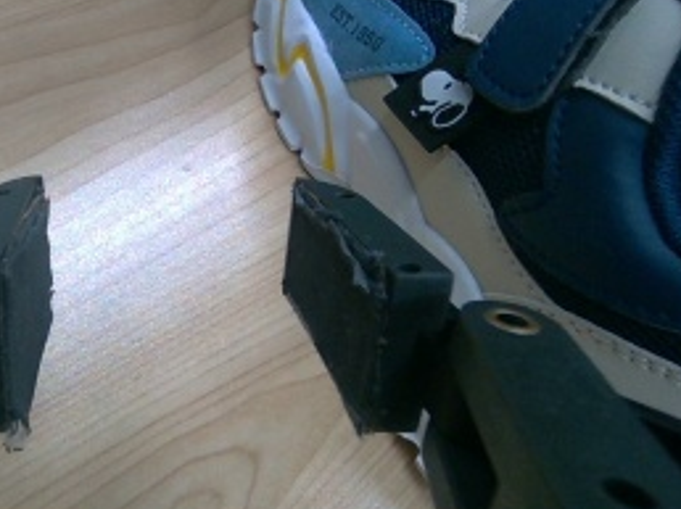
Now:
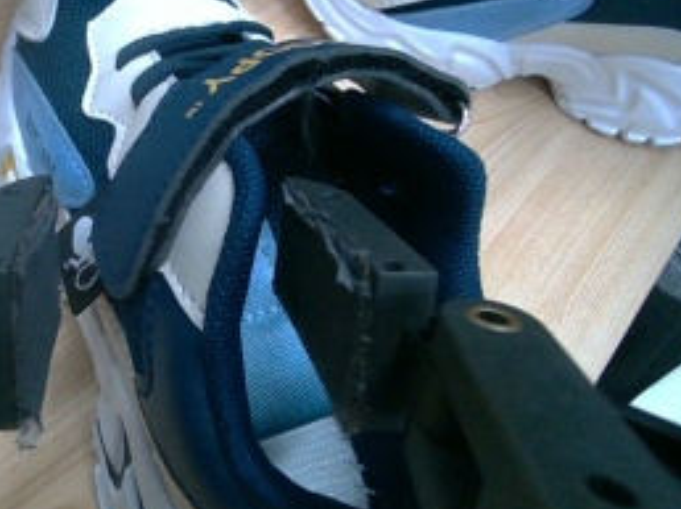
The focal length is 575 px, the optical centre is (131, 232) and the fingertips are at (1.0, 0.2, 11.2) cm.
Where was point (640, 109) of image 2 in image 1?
out of view
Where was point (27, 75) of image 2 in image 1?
out of view
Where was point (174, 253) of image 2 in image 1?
[592, 68]
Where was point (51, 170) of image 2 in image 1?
[377, 42]
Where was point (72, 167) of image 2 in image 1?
[409, 35]
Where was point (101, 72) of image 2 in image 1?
out of view
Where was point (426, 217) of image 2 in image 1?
out of view
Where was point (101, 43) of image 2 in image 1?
out of view
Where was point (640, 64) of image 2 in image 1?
out of view
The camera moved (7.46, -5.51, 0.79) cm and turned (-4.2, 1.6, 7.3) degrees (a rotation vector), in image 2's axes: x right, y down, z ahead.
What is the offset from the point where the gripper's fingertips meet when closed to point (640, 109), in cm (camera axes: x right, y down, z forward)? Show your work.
Match in image 1: out of view, so can't triangulate
Estimated depth ≈ 24.7 cm
Right of the camera ≈ 22.1 cm
Down from the camera ≈ -5.4 cm
From the fingertips = (right, down, depth) − fingertips = (22.1, -5.4, 24.7) − (1.0, 0.2, 11.2) = (21.1, -5.6, 13.5) cm
If I closed now, would that point be between the fingertips? no
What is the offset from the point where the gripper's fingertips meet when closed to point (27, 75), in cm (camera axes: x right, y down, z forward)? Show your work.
Match in image 1: out of view, so can't triangulate
Estimated depth ≈ 15.9 cm
Right of the camera = (x − centre x) × depth / focal length = (27 − 131) × 15.9 / 575 = -2.9 cm
Down from the camera = (y − centre y) × depth / focal length = (75 − 232) × 15.9 / 575 = -4.3 cm
From the fingertips = (right, down, depth) − fingertips = (-2.9, -4.3, 15.9) − (1.0, 0.2, 11.2) = (-3.9, -4.5, 4.7) cm
If I closed now, would that point be between the fingertips? no
